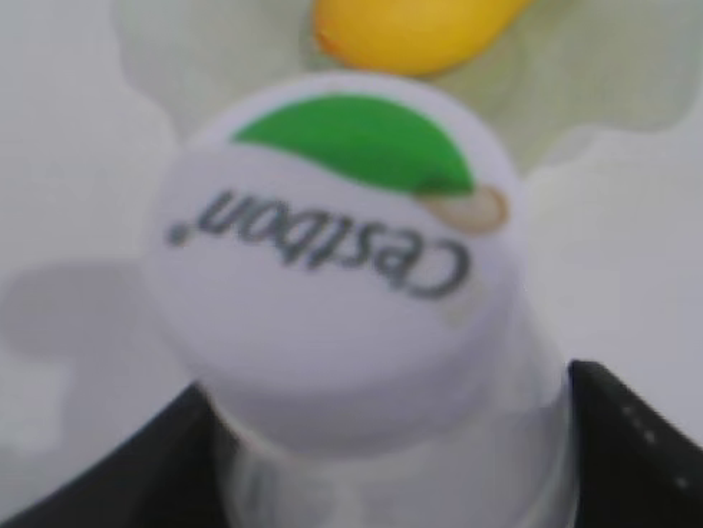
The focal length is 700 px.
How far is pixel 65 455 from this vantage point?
228mm

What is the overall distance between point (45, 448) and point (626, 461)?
0.192 meters

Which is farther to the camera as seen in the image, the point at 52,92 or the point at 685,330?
the point at 52,92

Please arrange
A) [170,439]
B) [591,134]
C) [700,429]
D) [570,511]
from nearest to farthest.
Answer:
[170,439] → [570,511] → [700,429] → [591,134]

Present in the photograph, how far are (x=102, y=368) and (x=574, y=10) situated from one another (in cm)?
22.0

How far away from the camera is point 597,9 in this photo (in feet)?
0.880

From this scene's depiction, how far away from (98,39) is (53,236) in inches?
3.65

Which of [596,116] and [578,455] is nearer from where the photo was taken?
[578,455]

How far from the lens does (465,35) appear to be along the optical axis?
25.0 cm

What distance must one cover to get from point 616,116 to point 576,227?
0.055 meters

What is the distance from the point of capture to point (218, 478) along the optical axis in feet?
0.333

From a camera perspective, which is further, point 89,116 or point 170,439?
point 89,116

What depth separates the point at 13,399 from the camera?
23.6 cm

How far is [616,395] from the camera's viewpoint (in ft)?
0.335

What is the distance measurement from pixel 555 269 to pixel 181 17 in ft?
0.545

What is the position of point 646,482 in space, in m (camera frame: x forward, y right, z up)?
(0.083, 0.034, -0.026)

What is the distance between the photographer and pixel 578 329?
24.0cm

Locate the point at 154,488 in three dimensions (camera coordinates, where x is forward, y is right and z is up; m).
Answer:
(0.082, -0.022, -0.025)

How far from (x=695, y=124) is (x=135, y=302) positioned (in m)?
0.224

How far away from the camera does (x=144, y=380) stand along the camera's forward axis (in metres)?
0.237

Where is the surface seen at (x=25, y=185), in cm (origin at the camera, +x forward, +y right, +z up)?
(26.9, -12.1, 2.9)

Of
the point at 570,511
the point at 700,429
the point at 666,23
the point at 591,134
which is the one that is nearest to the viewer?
the point at 570,511

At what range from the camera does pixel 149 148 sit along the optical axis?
27.5 centimetres
